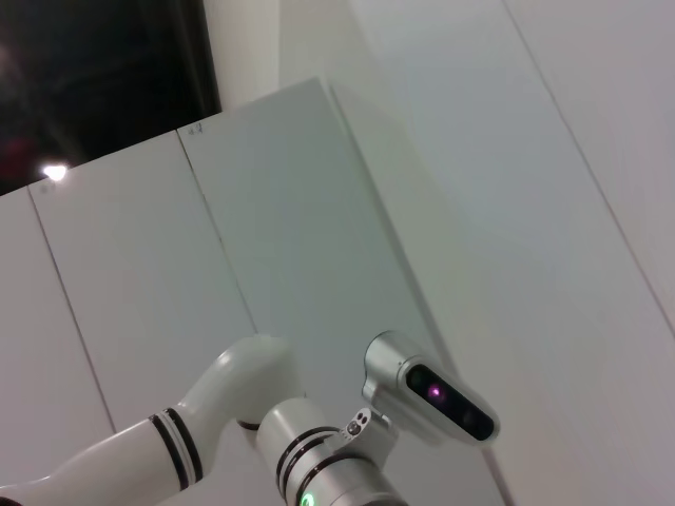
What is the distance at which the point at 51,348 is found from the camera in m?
1.360

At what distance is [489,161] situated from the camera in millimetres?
706

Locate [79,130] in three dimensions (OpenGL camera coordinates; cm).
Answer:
(-168.7, 79.3, -410.2)

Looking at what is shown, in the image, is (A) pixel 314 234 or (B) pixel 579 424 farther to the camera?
(A) pixel 314 234

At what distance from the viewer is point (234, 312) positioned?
1.366 meters

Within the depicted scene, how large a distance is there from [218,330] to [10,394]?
0.449m

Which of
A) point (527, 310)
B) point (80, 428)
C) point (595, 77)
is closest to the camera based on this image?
point (595, 77)

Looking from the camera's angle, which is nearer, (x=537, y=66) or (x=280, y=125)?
(x=537, y=66)

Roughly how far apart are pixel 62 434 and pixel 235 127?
0.743 m

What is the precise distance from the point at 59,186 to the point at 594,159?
3.867 ft

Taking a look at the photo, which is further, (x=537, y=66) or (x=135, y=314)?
(x=135, y=314)

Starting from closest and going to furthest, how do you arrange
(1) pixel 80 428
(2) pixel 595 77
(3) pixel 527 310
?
1. (2) pixel 595 77
2. (3) pixel 527 310
3. (1) pixel 80 428

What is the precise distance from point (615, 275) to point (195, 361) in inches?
38.41

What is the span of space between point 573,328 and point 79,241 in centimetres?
106.6

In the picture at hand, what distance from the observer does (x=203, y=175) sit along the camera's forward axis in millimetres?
1390

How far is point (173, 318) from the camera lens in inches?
53.84

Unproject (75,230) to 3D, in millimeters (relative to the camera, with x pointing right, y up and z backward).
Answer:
(-579, 52, -1384)

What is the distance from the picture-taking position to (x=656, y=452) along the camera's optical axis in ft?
2.279

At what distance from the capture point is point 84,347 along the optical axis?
4.430ft

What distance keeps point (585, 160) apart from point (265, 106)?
933mm

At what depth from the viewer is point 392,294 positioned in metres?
1.345

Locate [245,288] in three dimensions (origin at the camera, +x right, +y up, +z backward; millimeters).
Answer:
(-214, -72, -1370)

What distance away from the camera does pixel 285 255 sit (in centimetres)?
137.2
